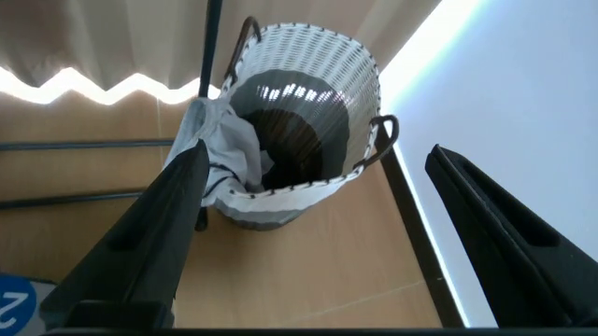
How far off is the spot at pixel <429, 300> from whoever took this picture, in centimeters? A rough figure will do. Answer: Approx. 104 cm
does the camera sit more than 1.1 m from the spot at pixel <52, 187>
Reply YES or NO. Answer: NO
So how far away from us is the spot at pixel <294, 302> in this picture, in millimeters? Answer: Approx. 873 mm
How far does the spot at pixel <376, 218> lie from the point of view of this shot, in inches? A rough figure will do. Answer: Approx. 42 in
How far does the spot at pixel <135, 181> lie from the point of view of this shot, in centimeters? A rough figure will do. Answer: Approx. 84 cm
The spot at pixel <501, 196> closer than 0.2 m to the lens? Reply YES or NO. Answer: YES
